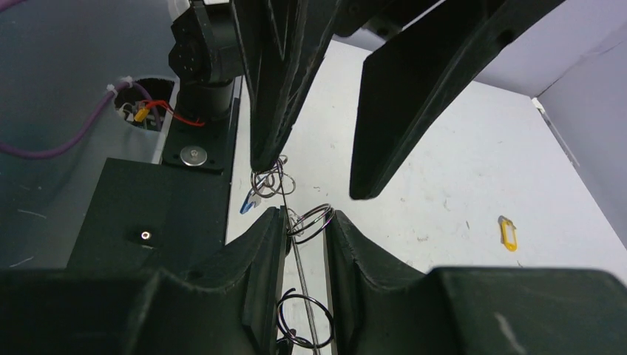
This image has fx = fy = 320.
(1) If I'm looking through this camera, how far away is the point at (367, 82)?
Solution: I'd say 15.1 cm.
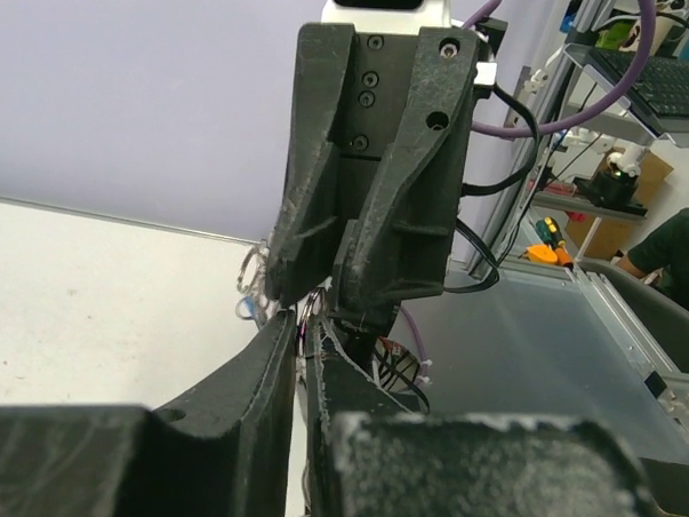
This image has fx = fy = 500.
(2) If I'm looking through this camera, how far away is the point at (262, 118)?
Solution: I'd say 76.1 cm.
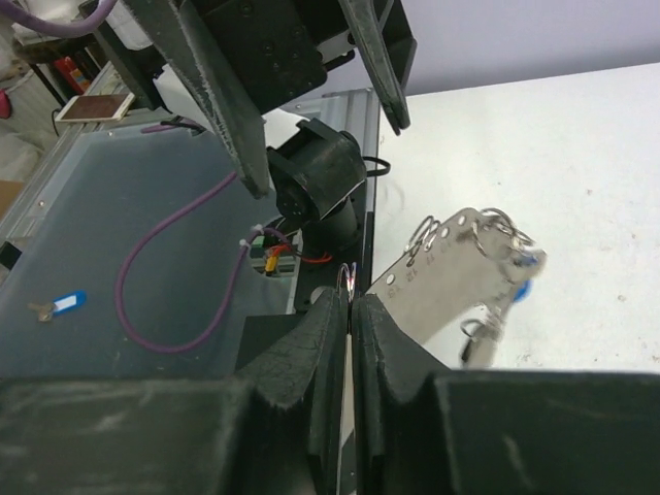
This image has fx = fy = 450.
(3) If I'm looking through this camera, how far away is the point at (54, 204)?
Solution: I'd say 71.4 cm.
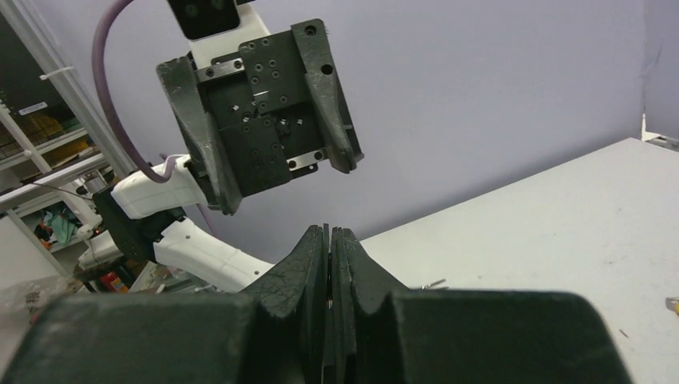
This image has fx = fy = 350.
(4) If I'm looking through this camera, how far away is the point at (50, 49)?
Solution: I'd say 57.9 cm.
